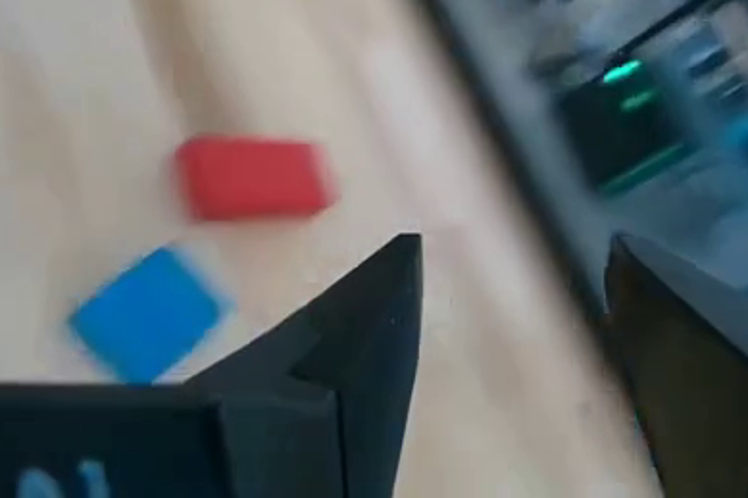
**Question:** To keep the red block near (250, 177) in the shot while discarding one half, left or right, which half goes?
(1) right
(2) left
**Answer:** (1)

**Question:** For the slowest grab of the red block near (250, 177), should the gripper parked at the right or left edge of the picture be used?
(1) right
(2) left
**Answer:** (1)

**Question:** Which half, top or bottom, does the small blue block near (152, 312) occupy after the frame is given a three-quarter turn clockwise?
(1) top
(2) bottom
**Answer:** (2)

